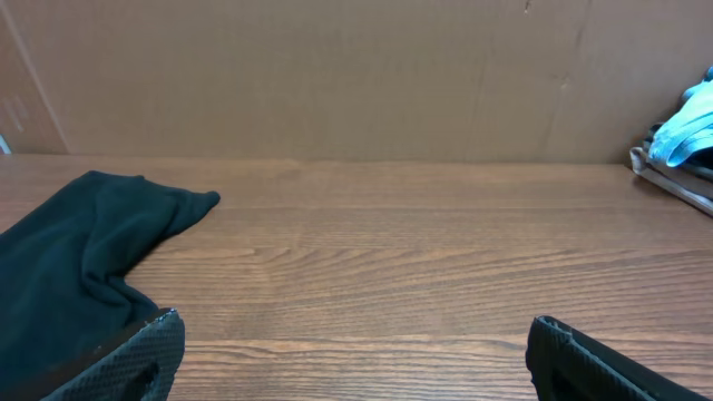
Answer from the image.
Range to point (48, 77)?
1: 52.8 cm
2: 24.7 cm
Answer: 1
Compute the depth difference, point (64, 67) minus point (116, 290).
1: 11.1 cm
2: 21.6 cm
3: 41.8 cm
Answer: 2
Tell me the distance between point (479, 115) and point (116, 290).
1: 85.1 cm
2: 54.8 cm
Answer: 2
